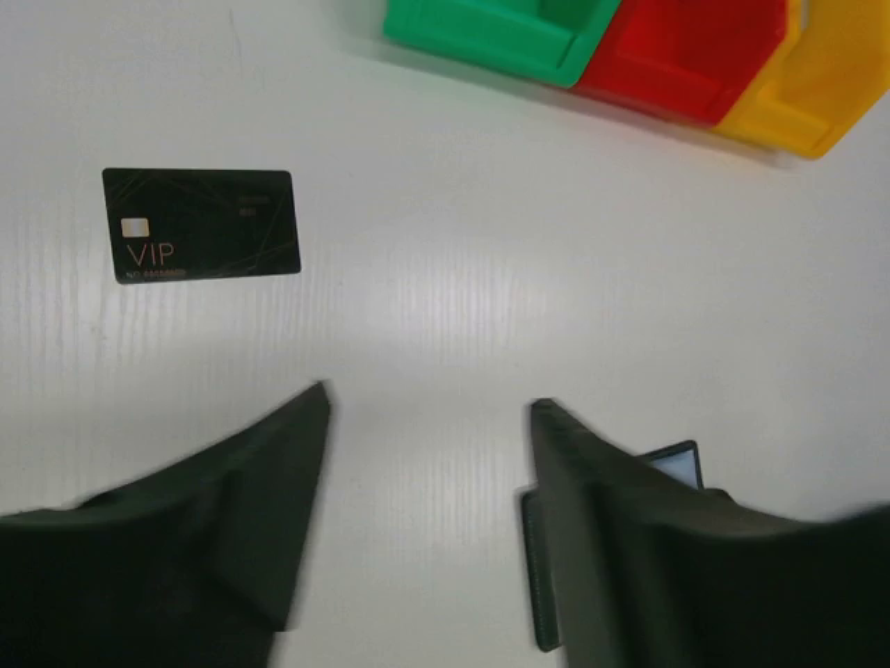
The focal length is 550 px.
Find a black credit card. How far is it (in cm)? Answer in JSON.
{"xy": [181, 223], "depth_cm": 25.4}
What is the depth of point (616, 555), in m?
0.075
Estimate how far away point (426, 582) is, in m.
0.313
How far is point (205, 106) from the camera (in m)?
0.257
